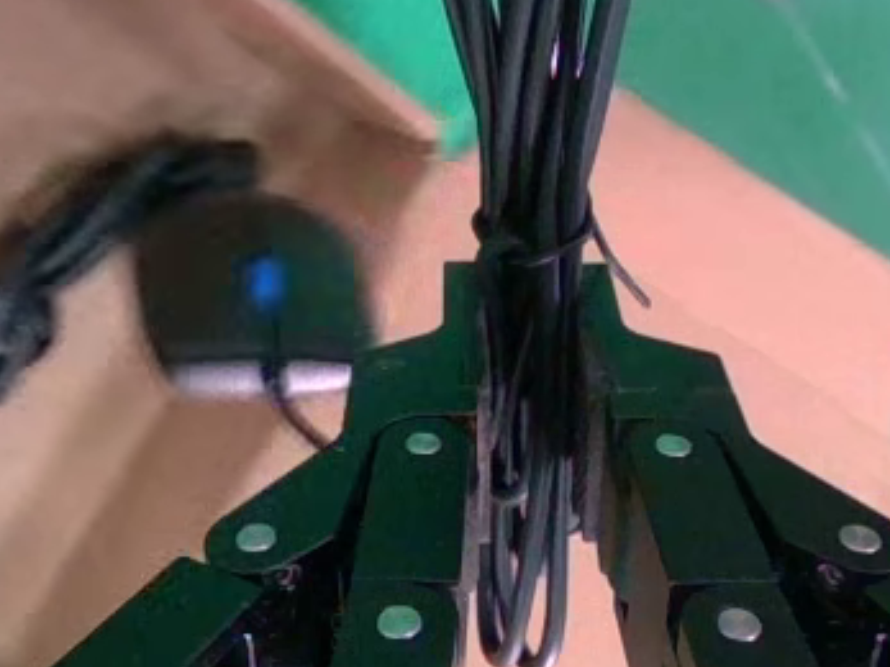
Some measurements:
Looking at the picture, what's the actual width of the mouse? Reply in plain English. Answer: I'd say 0.059 m.
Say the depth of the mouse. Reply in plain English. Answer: I'd estimate 0.294 m.
